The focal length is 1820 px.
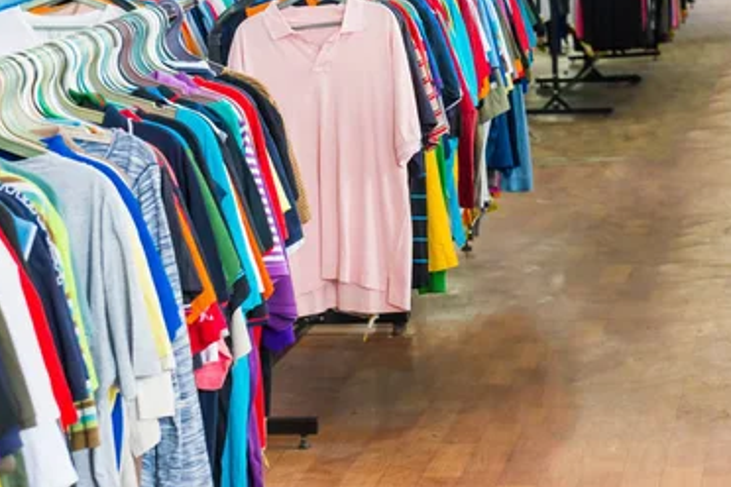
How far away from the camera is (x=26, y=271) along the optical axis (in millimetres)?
2975

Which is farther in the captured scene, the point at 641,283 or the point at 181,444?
the point at 641,283

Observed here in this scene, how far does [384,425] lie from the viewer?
6158 mm

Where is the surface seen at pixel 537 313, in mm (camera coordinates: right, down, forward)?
(699, 284, 7418)

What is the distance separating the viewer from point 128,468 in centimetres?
347

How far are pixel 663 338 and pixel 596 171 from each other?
3231 millimetres

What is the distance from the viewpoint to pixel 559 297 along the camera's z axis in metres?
7.64

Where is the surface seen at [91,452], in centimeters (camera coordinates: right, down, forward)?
(-50, 38, 333)

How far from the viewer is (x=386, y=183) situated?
5.63m

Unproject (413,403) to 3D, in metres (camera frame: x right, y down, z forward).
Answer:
(0.17, 0.56, 6.38)

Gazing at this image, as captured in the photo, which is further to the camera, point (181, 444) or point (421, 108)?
point (421, 108)

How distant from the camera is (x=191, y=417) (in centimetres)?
369

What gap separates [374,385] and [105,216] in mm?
3420

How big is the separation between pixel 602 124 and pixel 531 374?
5.05 m

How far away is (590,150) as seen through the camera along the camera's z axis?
10723mm

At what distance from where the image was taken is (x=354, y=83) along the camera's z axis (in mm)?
5499

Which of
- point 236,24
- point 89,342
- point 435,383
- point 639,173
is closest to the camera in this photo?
point 89,342

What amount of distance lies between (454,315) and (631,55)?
609 centimetres

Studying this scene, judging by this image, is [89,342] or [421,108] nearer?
[89,342]

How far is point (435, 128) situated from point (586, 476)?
1.17 metres

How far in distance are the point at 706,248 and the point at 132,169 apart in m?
5.21

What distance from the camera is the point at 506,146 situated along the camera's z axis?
23.3ft

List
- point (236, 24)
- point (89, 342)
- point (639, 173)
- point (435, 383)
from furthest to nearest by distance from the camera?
point (639, 173) → point (435, 383) → point (236, 24) → point (89, 342)
